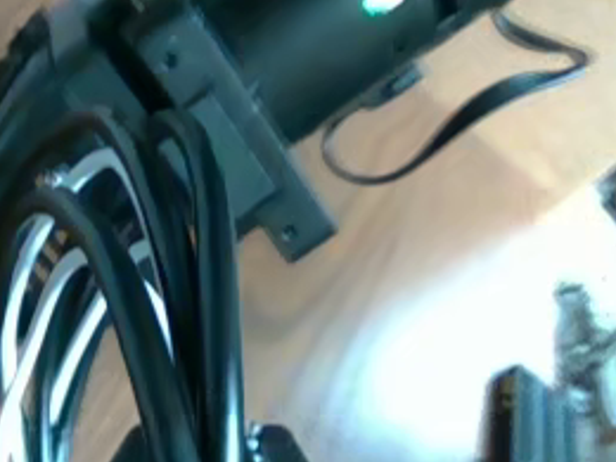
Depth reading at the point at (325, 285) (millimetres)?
553 mm.
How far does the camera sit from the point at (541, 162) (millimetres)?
921 mm.
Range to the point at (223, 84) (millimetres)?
153 mm.
